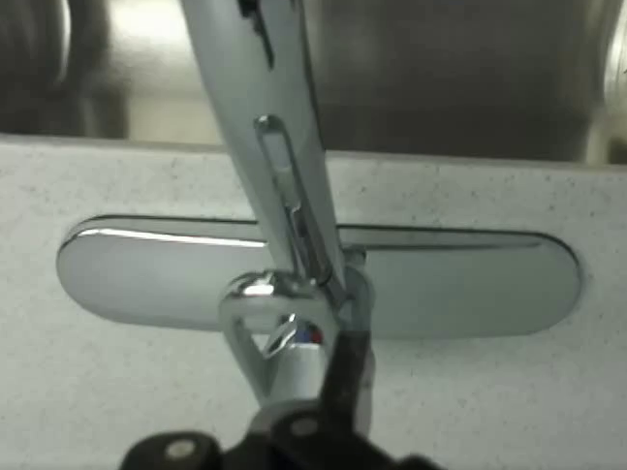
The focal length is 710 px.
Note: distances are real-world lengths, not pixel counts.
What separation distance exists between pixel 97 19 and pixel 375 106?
171 mm

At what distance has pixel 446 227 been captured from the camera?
0.344 m

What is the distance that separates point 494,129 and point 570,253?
119mm

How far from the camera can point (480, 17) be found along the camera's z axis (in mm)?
432

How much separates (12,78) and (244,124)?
28.4 cm

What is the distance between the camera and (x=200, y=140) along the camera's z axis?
1.348ft

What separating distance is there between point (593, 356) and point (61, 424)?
30.6 cm

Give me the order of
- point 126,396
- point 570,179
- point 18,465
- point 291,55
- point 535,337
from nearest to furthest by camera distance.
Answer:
point 291,55 < point 570,179 < point 535,337 < point 126,396 < point 18,465

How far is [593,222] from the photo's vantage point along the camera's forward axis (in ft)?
1.103

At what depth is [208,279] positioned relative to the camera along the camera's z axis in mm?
358

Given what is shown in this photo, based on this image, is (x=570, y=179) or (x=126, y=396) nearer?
(x=570, y=179)

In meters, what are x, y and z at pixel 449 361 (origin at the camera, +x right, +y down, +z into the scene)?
(0.076, 0.071, 0.390)

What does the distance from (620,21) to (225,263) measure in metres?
0.276

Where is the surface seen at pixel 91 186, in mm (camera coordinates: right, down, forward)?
(-100, -22, 346)

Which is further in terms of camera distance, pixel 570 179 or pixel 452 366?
pixel 452 366

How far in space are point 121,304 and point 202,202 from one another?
0.232ft

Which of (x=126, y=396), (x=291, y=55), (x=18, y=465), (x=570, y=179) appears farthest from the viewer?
(x=18, y=465)

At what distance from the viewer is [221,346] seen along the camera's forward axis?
391mm

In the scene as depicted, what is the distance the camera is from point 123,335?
0.392 metres

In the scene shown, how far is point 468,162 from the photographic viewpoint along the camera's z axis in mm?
327

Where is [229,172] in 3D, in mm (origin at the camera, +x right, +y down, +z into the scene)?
(-37, -28, 336)

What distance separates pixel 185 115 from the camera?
1.414 feet

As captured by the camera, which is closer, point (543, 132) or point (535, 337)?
point (535, 337)
